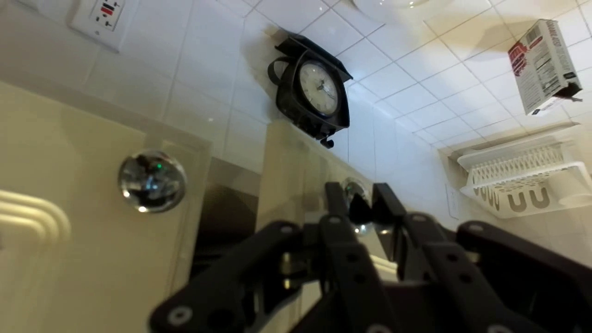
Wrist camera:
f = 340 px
Which side of the round knob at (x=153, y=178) do I nudge, right or left, so it ends up closer to the middle of the image?
1. left 2. right
Answer: 1
Moving straight from the camera at a steady speed, which of the round knob or the clock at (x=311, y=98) would be reached sooner?
1. the clock 2. the round knob
Answer: 2
Of the two sideways gaps around the round knob, is the gap to the left border the larger one?
1. yes 2. no
Answer: 2
